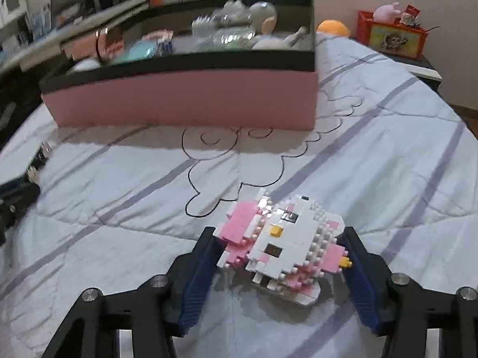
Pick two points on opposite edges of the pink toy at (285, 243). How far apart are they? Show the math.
Physical size ~ 4.2 cm
Edge pixels: (262, 288), (309, 199)
Size in the image = sqrt((309 - 262)**2 + (288 - 199)**2) = 101 px
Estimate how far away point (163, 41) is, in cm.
25.4
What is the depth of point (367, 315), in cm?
7.1
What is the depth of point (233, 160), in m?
0.15
